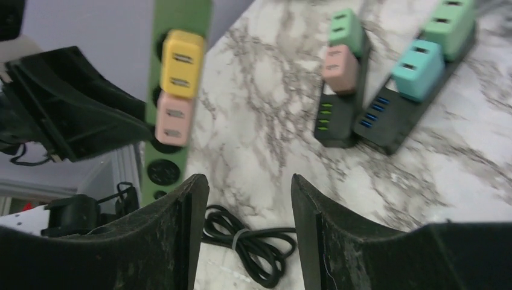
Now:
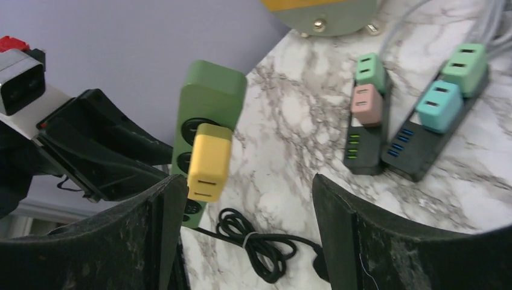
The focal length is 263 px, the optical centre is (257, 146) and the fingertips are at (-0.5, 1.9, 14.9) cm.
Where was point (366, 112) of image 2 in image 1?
[338, 77]
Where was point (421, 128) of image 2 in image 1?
[397, 95]
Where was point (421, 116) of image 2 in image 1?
[397, 82]
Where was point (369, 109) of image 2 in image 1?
[341, 74]
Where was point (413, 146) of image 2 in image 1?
[387, 116]
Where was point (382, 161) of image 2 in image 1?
[354, 133]
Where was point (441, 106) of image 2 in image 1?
[418, 69]
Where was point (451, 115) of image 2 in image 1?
[429, 81]
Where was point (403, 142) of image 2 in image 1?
[377, 112]
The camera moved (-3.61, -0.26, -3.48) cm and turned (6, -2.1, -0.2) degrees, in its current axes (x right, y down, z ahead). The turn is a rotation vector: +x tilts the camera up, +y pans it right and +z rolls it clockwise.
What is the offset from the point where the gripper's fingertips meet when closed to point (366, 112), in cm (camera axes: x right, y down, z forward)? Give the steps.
In image 1: (338, 77)
Lens distortion: small
Corrected for the turn = (338, 77) rotated by (-6, 2.1, 0.2) degrees = (347, 105)
Disparity in x = 347 - 366 = -19 px
Pixels from centre = 347 - 257 = 90 px
Depth = (focal length * move right - pixels from centre * move ahead) / disparity = (263 * (-3.61) - 90 * (-3.48)) / (-19) = (-949.43 - (-313.2)) / (-19) = -636.23 / (-19) = 33.5 cm
Right of the camera = (x - centre x) * depth / focal length = (366 - 257) * 33.5 / 263 = 13.9 cm
Down from the camera = (y - centre y) * depth / focal length = (112 - 146) * 33.5 / 263 = -4.3 cm
Offset = (right, down, depth) - fingertips = (13.9, -4.3, 33.5) - (-0.5, 1.9, 14.9) = (14.4, -6.2, 18.6) cm
Between the fingers? no
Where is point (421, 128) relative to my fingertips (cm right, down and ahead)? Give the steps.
In image 1: (397, 95)
Lens distortion: small
Corrected for the turn = (397, 95) rotated by (-6, 2.1, 0.2) degrees = (408, 123)
Disparity in x = 408 - 421 = -13 px
Pixels from centre = 408 - 257 = 151 px
Depth = (focal length * move right - pixels from centre * move ahead) / disparity = (263 * (-3.61) - 151 * (-3.48)) / (-13) = (-949.43 - (-525.48)) / (-13) = -423.95 / (-13) = 32.6 cm
Right of the camera ≈ 20.5 cm
Down from the camera ≈ -2.3 cm
Offset = (right, down, depth) - fingertips = (20.5, -2.3, 32.6) - (-0.5, 1.9, 14.9) = (21.0, -4.2, 17.7) cm
Between the fingers? no
